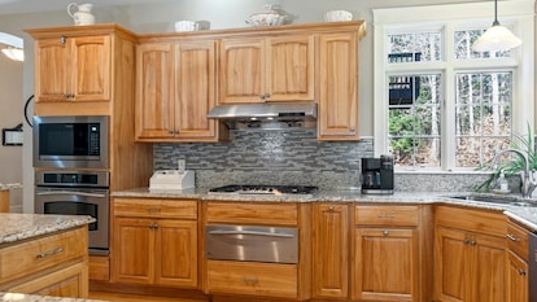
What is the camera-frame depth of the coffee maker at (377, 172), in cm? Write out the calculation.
Edges: (382, 155), (382, 192)
True size across the view ≈ 31.7 cm
Size in the image = 192 - 155 = 37 px
Focal length ≈ 370 px
Distance = focal length · true size / size in the image = 370 · 31.7 / 37 = 317.0 cm
